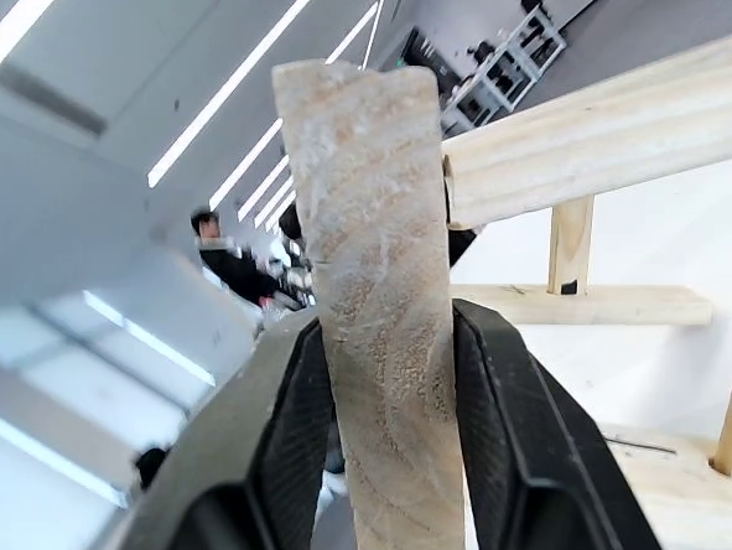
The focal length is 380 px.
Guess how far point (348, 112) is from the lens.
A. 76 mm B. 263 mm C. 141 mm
A. 76 mm

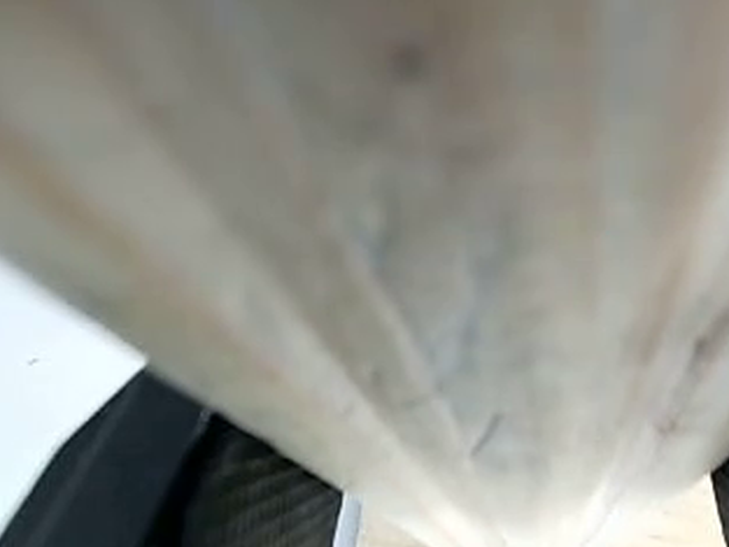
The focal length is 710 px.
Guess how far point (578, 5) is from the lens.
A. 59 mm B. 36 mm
B. 36 mm

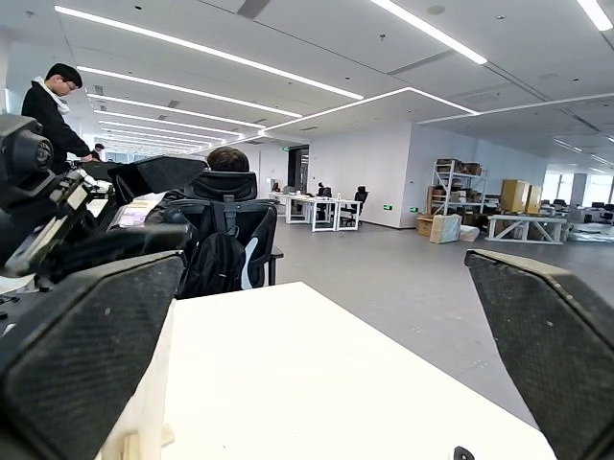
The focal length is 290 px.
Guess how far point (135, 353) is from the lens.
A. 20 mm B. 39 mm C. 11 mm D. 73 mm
D. 73 mm

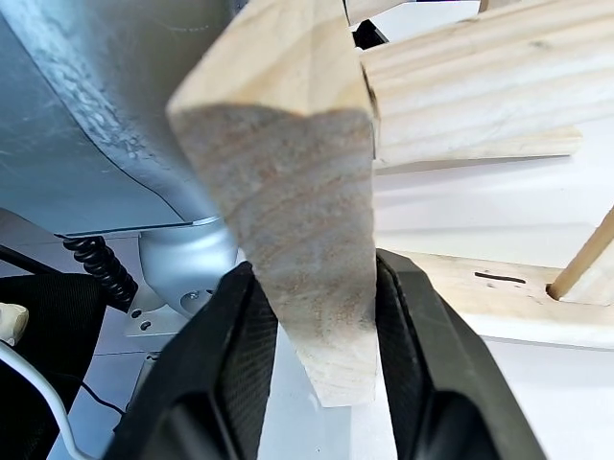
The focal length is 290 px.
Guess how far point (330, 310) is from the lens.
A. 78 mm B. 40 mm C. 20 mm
A. 78 mm

